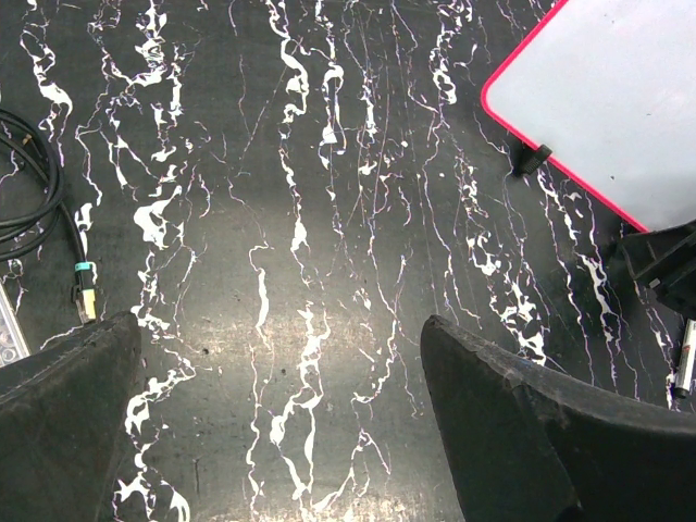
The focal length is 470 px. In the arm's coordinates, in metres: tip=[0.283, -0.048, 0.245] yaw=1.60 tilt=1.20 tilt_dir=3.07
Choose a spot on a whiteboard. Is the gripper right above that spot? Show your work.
Whiteboard: at (622, 87)
Where the gripper would land: (205, 377)
Offset right in the picture ≈ 0.345 m
Offset up in the picture ≈ 0.252 m
Picture right, in the arm's axes = (cos(yaw), sin(yaw)) = (cos(1.60), sin(1.60)) = (-0.029, 1.000)
Picture up, in the arm's axes = (-sin(yaw), cos(yaw)) = (-1.000, -0.029)
Move = offset right × picture right + offset up × picture up = 0.345 × (-0.029, 1.000) + 0.252 × (-1.000, -0.029) = (-0.262, 0.338) m
New position = tip + move = (0.283, -0.048) + (-0.262, 0.338) = (0.021, 0.290) m
Length of the move = √((-0.262)² + 0.338²) = 0.428 m
Lined up (within 0.02 m)? 0.428 ≥ 0.02, so no
